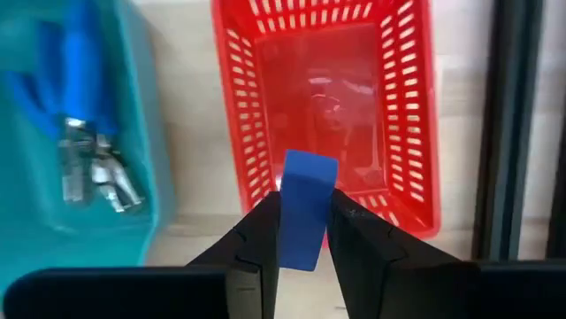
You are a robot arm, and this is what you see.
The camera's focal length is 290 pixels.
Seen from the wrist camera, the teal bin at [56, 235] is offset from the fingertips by 20 centimeters left.
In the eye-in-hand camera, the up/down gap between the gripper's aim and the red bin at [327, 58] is 5 centimeters up.
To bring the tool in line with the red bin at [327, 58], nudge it right.
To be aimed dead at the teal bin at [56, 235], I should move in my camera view down.
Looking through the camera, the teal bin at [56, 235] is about 24 centimeters away.
